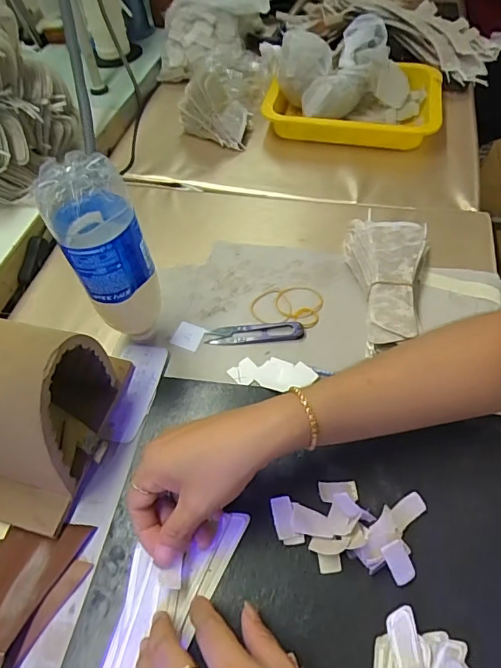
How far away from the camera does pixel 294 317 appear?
492mm

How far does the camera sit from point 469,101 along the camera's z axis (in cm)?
73.4

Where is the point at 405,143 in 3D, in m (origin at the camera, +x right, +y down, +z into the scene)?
(0.219, -0.270, 0.652)

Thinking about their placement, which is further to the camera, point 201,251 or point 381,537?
point 201,251

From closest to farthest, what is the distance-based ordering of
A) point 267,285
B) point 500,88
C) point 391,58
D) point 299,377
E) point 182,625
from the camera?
point 182,625 → point 299,377 → point 267,285 → point 391,58 → point 500,88

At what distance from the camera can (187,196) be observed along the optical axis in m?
0.628

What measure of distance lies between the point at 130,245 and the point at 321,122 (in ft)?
1.334

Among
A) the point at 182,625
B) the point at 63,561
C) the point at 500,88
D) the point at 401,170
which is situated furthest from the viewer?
the point at 500,88

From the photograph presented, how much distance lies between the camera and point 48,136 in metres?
0.601

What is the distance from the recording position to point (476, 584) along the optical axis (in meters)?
0.320

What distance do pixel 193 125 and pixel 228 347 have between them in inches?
15.35

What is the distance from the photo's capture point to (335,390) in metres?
0.317

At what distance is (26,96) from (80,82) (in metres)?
0.091

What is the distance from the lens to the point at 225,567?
0.336m

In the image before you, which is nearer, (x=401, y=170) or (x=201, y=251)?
(x=201, y=251)

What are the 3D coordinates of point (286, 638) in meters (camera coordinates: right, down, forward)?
(0.024, 0.205, 0.310)

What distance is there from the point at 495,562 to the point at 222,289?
353mm

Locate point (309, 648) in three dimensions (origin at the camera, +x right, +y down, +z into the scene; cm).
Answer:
(3.9, 20.9, 30.6)

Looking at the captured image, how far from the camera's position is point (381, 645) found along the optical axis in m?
0.302

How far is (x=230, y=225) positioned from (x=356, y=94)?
287 mm

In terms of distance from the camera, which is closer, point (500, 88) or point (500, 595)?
point (500, 595)

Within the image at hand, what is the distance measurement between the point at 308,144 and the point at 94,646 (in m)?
0.647

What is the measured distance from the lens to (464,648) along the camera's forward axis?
0.960 ft
